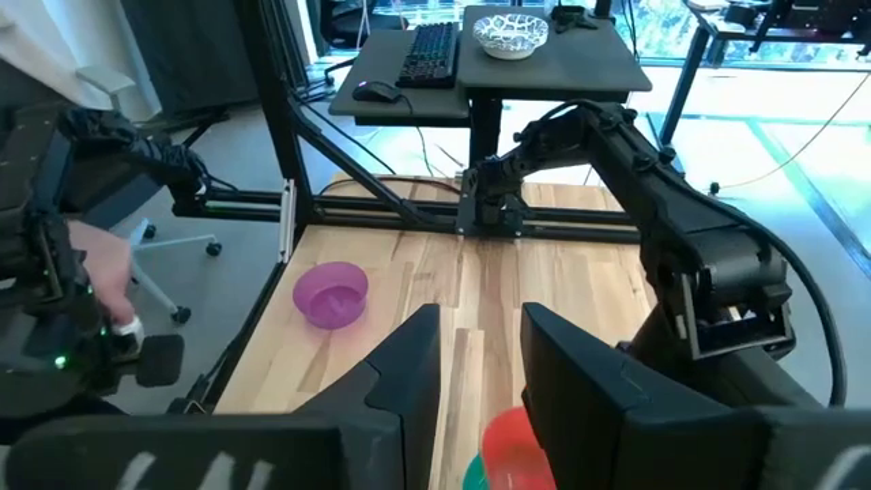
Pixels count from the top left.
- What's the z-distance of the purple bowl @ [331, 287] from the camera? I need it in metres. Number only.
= 0.761
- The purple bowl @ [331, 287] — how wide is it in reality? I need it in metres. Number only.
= 0.116
